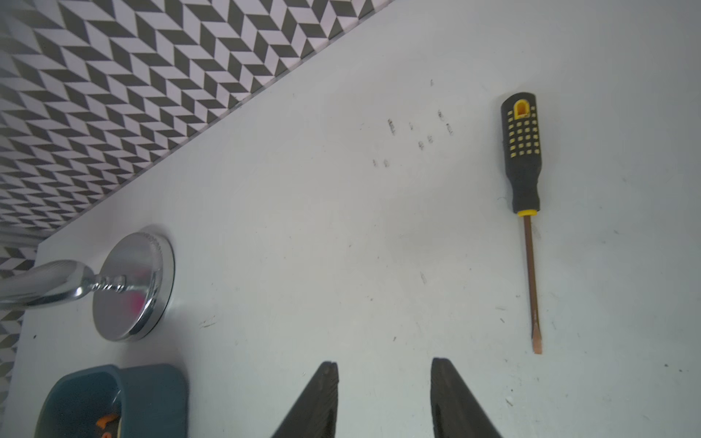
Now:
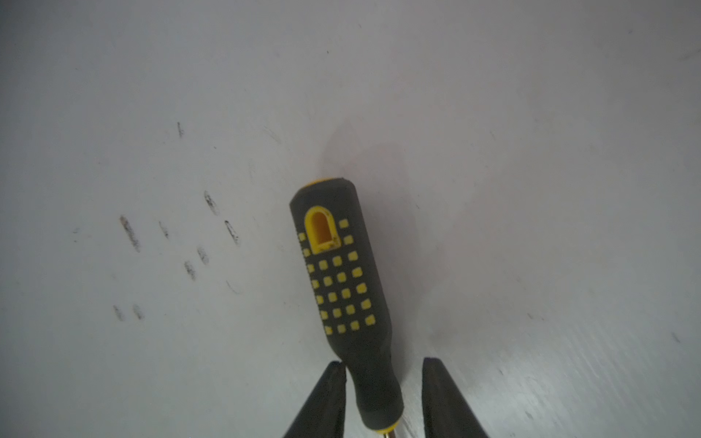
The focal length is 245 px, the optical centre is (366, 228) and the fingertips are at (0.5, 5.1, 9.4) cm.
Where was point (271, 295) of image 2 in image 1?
[465, 159]
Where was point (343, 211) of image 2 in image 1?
[532, 103]
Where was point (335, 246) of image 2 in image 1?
[527, 116]
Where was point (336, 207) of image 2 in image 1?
[530, 100]
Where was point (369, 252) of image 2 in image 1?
[540, 124]
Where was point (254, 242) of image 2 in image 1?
[462, 134]
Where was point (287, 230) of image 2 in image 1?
[482, 129]
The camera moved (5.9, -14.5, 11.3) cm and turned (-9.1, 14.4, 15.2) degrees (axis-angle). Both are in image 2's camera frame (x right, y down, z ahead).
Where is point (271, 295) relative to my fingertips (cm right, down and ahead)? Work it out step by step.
Match in image 1: (465, 159)
Lens distortion: small
With the camera's turn undone = (465, 159) rotated by (9.1, -14.4, -15.2) degrees = (377, 104)
Shift in y = 104 - 295 = -191 px
Pixels from centre = 104 - 228 = -124 px
Depth = (focal length * move down - pixels from centre * move ahead) / shift = (245 * (-14.5) - (-124) * 11.3) / (-191) = (-3552.5 - (-1401.2)) / (-191) = -2151.3 / (-191) = 11.3 cm
Right of the camera ≈ -4.4 cm
Down from the camera ≈ 2.9 cm
Offset = (right, down, depth) - fingertips = (-4.4, 2.9, 11.3) - (0.5, 5.1, 9.4) = (-4.9, -2.2, 1.9) cm
Is that point where the fingertips would close? no
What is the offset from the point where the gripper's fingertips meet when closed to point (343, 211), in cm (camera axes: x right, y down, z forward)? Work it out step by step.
Match in image 1: (532, 103)
Lens distortion: small, but non-square pixels can throw off triangulation
Depth ≈ 8.5 cm
Right of the camera = (x - centre x) * depth / focal length = (343 - 366) * 8.5 / 245 = -0.8 cm
Down from the camera = (y - centre y) * depth / focal length = (211 - 228) * 8.5 / 245 = -0.6 cm
Offset = (right, down, depth) - fingertips = (-0.8, -0.6, 8.5) - (0.5, 5.1, 9.4) = (-1.3, -5.7, -0.9) cm
Is that point where the fingertips would close? no
